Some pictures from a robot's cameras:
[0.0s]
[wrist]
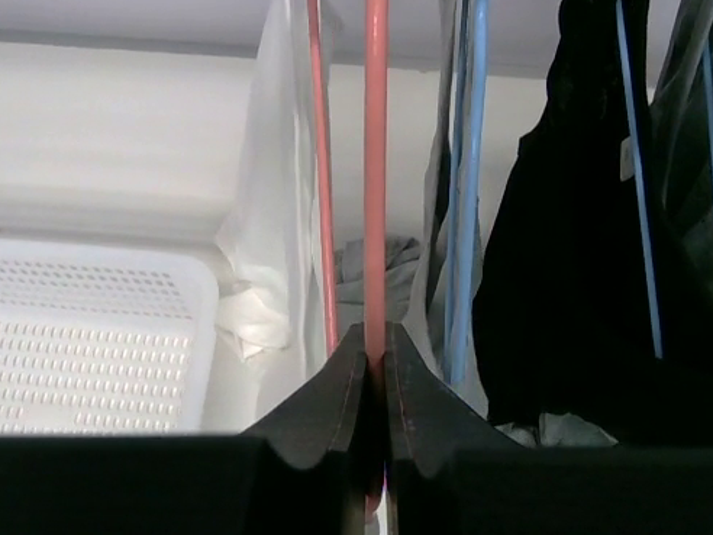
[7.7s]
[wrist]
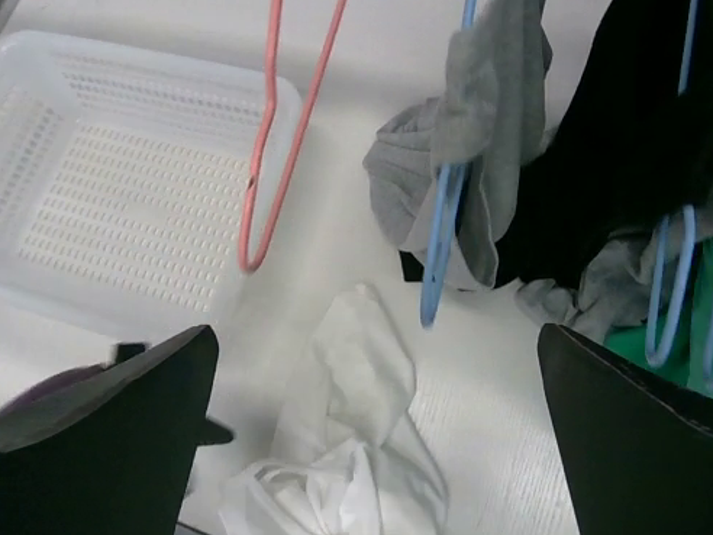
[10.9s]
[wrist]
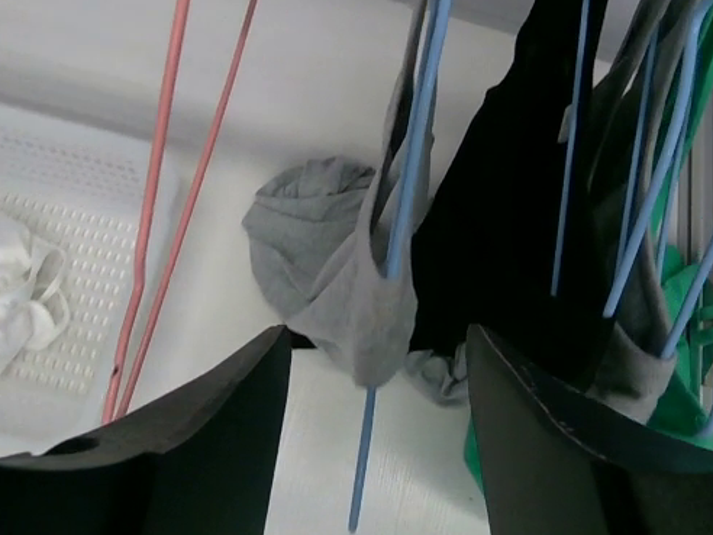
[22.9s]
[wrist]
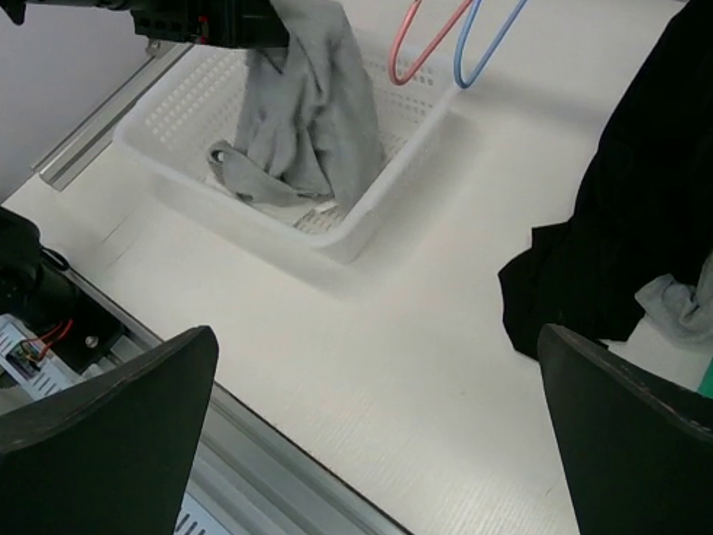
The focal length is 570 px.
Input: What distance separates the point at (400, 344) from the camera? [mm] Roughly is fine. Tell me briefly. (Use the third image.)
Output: Roughly 217 mm.
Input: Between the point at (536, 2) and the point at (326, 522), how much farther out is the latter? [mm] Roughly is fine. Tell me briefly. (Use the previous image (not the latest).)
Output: Estimated 178 mm.
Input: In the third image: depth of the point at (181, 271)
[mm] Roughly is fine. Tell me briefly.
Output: Roughly 570 mm.
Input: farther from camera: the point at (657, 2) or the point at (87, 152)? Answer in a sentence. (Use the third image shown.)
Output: The more distant is the point at (87, 152).
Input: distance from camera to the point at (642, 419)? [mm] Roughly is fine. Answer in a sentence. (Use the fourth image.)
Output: Its depth is about 91 mm.
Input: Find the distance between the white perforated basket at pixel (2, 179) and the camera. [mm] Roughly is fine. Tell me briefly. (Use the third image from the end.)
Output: About 614 mm from the camera.
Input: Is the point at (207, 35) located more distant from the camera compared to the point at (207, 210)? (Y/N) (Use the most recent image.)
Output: N
